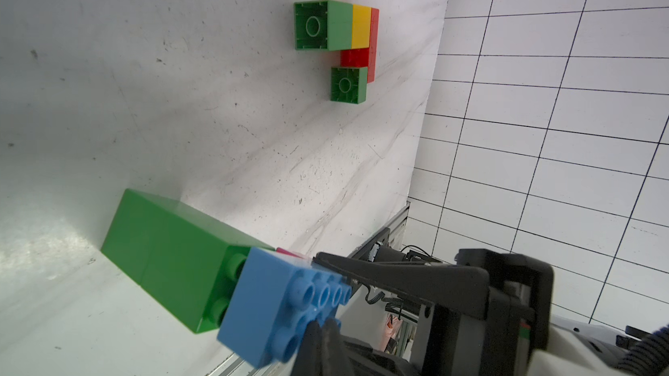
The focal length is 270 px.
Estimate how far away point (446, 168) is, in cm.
71.5
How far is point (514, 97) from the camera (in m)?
0.622
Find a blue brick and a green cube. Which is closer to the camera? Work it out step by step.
Blue brick: pixel (287, 293), depth: about 9.0 cm
Green cube: pixel (349, 79), depth: about 26.8 cm
Compare the depths: 9.0 < 26.8
Closer: blue brick
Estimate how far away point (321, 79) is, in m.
0.263
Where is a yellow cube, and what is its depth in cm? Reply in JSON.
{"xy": [363, 11], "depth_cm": 23.8}
